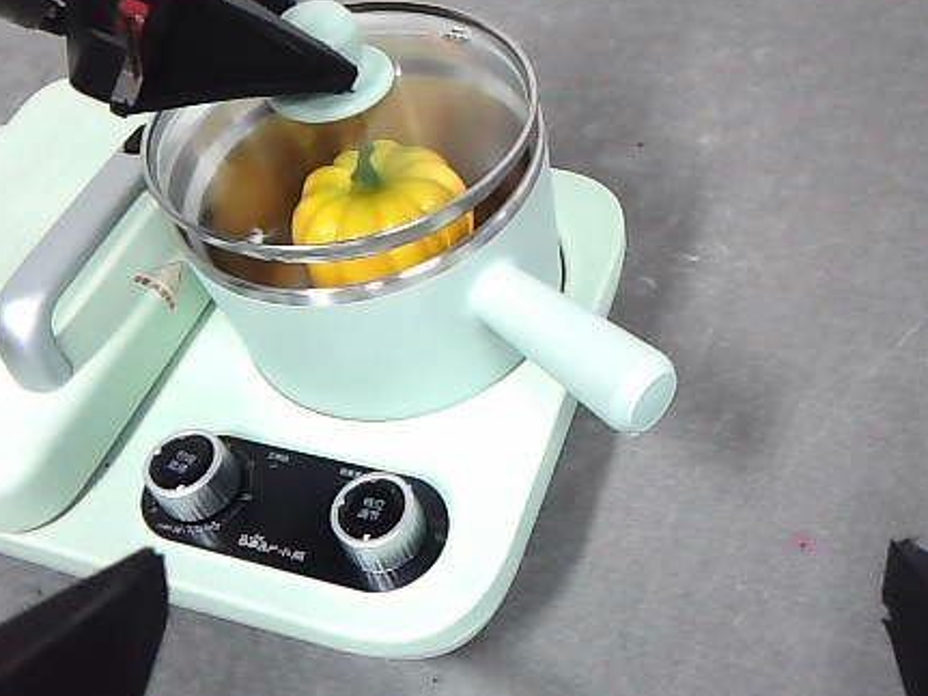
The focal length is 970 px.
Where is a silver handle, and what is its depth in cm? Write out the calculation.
Position in the image: (24, 339)
Opposite edges: (17, 380), (95, 175)
Span in the image = √((95 - 17)² + (380 - 175)²) = 219 px
Actual span ≈ 9.6 cm
Depth = focal length × actual span / span in the image = 970 × 9.6 / 219 = 42.5 cm
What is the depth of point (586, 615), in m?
0.41
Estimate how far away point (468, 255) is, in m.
0.36
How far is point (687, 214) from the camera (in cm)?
54.5
